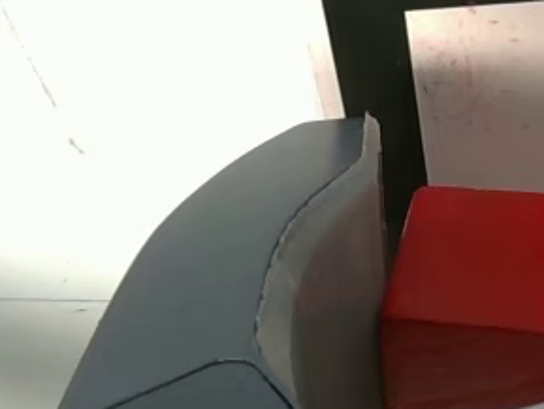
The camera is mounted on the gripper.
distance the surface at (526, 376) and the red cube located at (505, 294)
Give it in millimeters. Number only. 13
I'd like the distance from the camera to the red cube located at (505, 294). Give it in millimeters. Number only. 112
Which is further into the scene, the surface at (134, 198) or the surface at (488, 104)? surface at (134, 198)
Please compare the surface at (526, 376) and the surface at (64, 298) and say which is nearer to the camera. surface at (526, 376)
